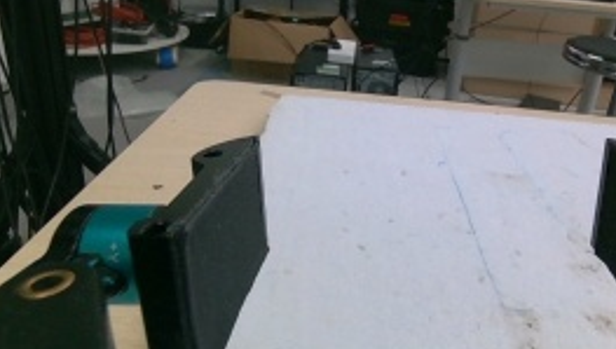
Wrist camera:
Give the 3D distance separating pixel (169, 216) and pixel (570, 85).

About 268.0 cm apart.

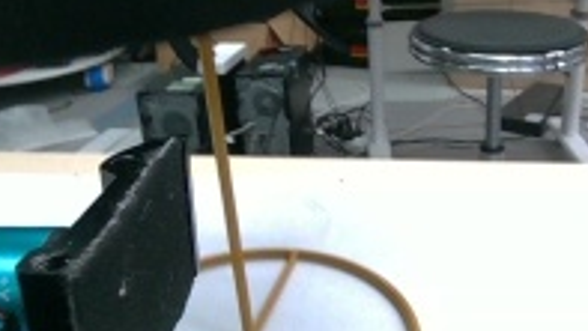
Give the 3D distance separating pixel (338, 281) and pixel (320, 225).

About 6.9 cm apart.

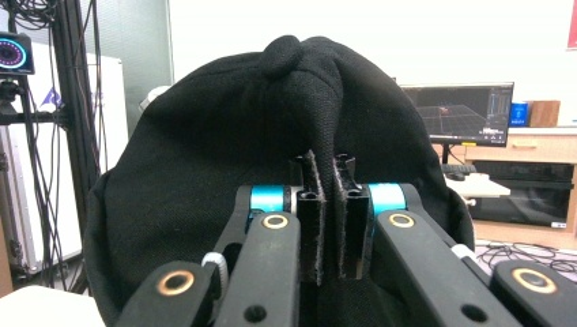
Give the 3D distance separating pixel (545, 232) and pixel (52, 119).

About 295.2 cm apart.

